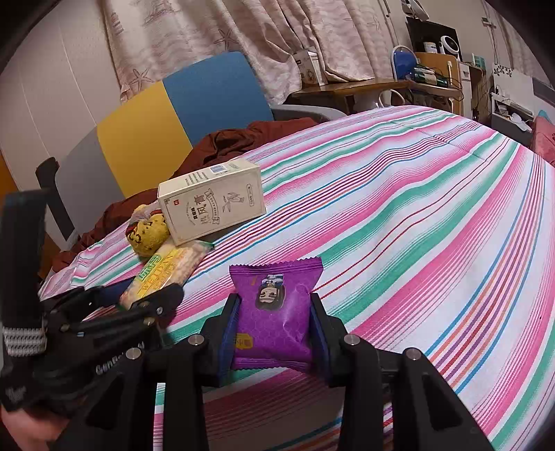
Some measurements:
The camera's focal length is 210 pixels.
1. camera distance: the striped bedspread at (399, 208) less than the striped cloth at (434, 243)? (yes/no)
no
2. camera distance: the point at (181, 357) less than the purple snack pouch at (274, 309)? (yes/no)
yes
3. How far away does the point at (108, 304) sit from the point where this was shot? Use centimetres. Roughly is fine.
around 15 centimetres
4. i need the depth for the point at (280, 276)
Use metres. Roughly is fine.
around 0.12 metres
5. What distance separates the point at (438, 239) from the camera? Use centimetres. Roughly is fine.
around 12 centimetres
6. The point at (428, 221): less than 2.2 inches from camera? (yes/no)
no
